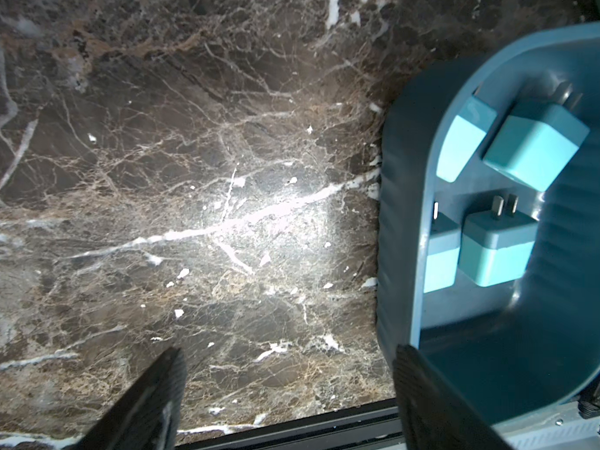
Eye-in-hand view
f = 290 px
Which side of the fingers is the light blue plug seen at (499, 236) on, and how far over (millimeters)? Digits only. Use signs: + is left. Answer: -145
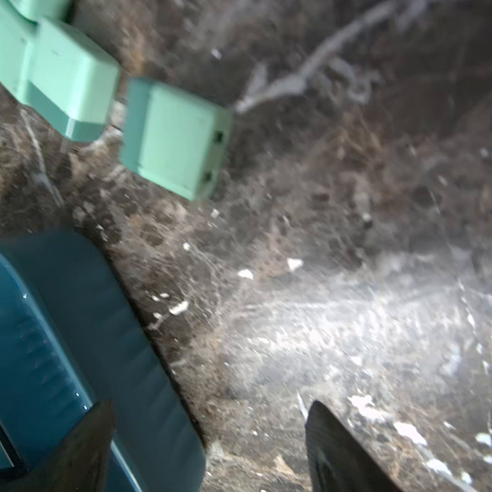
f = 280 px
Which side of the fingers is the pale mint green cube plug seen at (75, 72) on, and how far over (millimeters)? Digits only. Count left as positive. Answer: +68
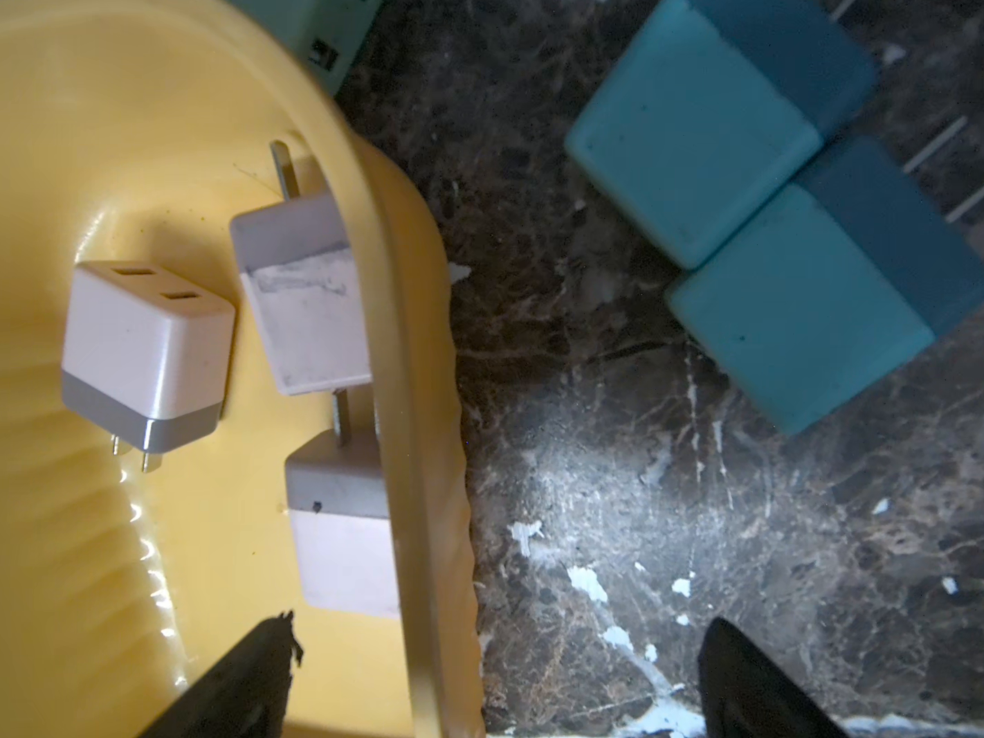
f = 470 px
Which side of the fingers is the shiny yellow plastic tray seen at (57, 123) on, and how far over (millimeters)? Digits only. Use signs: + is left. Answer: +107
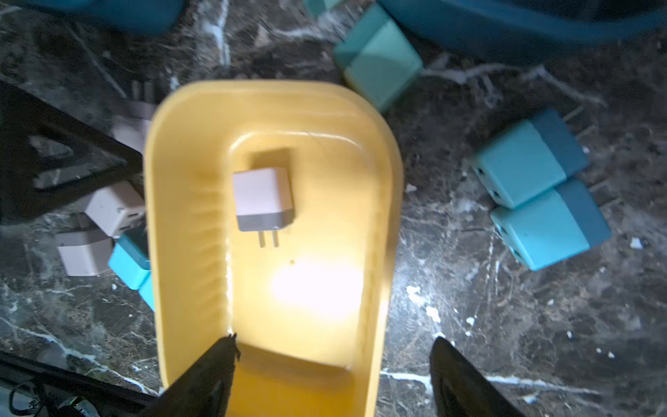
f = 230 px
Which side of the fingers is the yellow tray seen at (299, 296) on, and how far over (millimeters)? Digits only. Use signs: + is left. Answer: +29
